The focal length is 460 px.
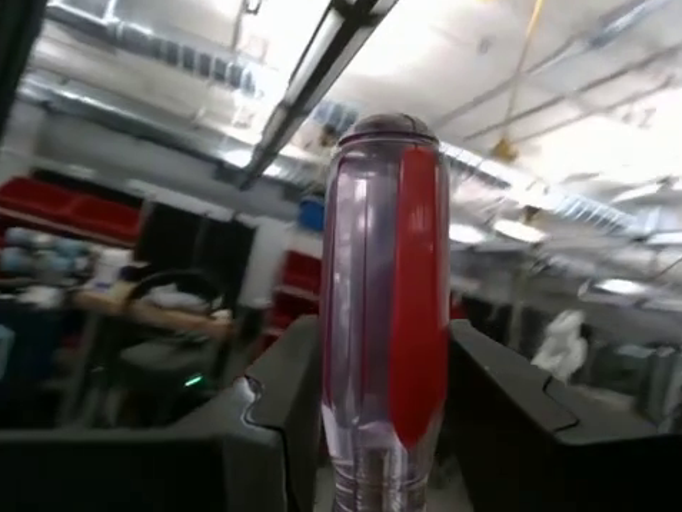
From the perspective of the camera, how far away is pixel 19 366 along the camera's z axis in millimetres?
1987

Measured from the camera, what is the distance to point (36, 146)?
453.4 cm

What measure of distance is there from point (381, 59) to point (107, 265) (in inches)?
91.95

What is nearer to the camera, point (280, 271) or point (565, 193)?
point (280, 271)

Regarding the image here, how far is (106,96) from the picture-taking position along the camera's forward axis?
14.595 ft

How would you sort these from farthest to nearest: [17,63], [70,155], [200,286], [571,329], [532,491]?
[70,155]
[200,286]
[571,329]
[17,63]
[532,491]

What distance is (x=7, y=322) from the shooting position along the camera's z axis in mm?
1967

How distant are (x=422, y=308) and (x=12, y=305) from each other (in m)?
2.382

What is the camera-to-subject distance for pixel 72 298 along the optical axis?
212.4cm

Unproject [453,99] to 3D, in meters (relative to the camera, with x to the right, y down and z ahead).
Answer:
(0.886, -1.229, 3.616)

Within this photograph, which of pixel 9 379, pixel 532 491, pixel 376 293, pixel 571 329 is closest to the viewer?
pixel 532 491

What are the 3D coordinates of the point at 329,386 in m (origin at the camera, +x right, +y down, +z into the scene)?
(-0.002, 0.026, 0.093)

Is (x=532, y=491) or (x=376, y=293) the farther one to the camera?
(x=376, y=293)

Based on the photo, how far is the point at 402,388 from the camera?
88mm

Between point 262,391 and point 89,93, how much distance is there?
17.158ft

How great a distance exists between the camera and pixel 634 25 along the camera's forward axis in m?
2.542

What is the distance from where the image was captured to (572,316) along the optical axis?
3.127 metres

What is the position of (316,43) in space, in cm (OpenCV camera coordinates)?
(-10.8, -94.4, 204.3)

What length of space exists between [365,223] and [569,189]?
4766 mm

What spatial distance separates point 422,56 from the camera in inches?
125.98

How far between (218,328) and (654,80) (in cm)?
302.7

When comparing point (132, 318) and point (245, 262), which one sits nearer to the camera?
point (132, 318)

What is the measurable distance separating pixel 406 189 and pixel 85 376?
2.520 metres
